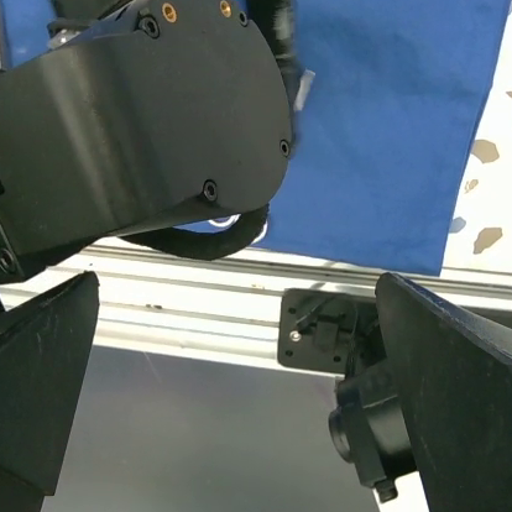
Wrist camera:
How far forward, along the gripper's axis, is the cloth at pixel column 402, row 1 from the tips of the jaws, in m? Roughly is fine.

0.23 metres.

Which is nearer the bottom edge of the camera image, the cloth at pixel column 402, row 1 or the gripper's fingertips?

The gripper's fingertips.

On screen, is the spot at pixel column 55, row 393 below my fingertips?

Yes.

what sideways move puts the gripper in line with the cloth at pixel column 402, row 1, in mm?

106 millimetres to the right.

